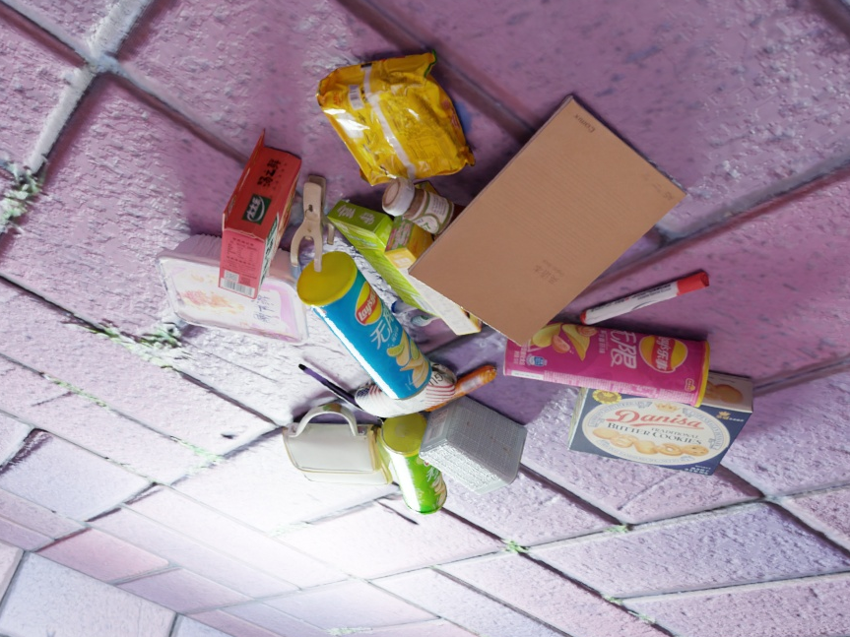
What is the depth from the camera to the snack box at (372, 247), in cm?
94.0
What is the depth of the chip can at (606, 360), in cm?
98.5
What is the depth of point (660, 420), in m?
1.06
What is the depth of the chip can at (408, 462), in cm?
133.8
